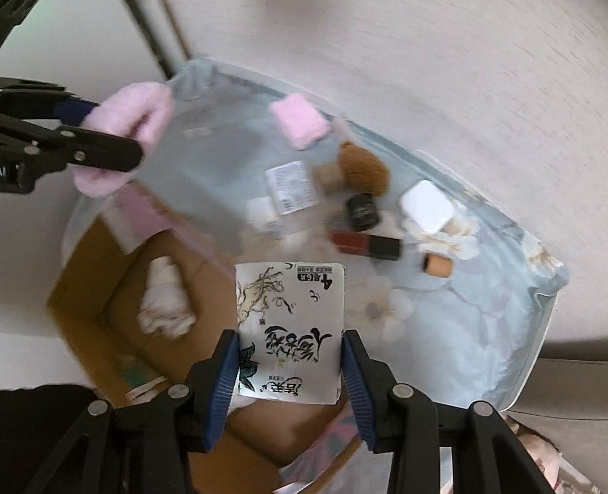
**Looking at this photo, what's the depth of the surface at (156, 405)?**
Looks like 6.1 centimetres.

**distance camera the surface at (93, 360)**
About 19.8 centimetres.

**Tell me how far into the scene the surface at (361, 217) sits, measured from the camera.**
That's 28.8 centimetres.

**How far from the camera would you say the surface at (240, 370) is?**
The surface at (240, 370) sits about 10.9 centimetres away.

**ok so the surface at (327, 399) and the surface at (193, 284), which one is further away from the camera in this shot**
the surface at (193, 284)

